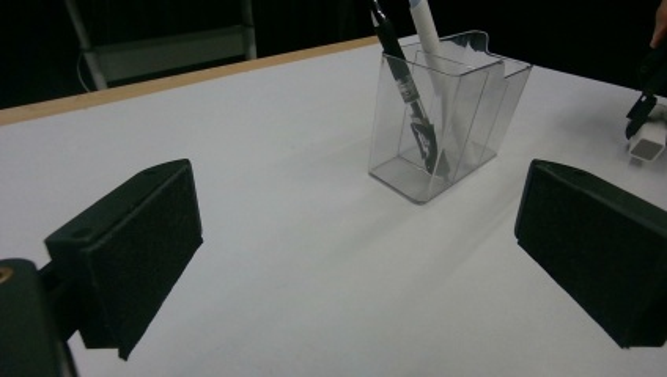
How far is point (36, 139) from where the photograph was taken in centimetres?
32.0

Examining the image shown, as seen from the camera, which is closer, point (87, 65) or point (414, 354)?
point (414, 354)

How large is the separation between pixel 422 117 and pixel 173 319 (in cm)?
19.3

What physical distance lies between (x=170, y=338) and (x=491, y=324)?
169 mm

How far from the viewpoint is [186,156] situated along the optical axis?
0.306m

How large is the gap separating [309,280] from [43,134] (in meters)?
0.312

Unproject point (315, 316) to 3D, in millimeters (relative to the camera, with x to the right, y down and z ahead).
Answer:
(-9, 70, 185)

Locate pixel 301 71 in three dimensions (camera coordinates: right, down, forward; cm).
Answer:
(-4.5, -16.9, 49.7)

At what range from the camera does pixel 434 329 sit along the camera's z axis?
0.595ft

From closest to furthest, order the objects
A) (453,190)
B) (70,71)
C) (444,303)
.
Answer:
(444,303) < (453,190) < (70,71)

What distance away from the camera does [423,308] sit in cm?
19.1

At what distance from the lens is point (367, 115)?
388 mm

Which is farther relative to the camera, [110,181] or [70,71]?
[70,71]

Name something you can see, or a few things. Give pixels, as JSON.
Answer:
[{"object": "clear plastic holder", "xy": [449, 134]}]

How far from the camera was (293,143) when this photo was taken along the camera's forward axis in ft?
1.090

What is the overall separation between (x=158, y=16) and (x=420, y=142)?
1890mm

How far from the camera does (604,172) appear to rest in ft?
1.018

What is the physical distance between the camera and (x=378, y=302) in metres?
0.193
